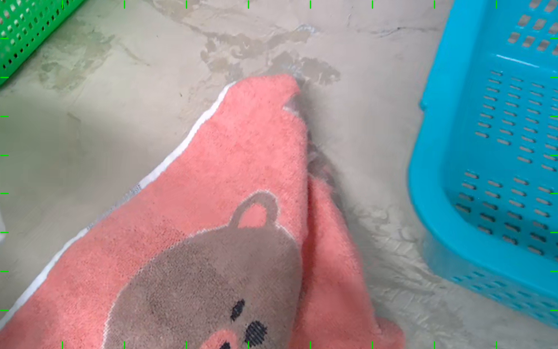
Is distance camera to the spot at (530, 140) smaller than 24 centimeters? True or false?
False
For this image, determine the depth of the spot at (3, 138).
Roughly 29 centimeters
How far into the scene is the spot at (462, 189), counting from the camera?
Roughly 28 centimeters
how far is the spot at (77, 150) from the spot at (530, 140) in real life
Roughly 35 centimeters
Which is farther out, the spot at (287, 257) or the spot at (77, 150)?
The spot at (77, 150)
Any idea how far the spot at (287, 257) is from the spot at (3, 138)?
Roughly 26 centimeters
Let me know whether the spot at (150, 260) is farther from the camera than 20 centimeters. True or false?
True
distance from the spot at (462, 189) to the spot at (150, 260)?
Roughly 22 centimeters
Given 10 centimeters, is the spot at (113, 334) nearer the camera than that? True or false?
False
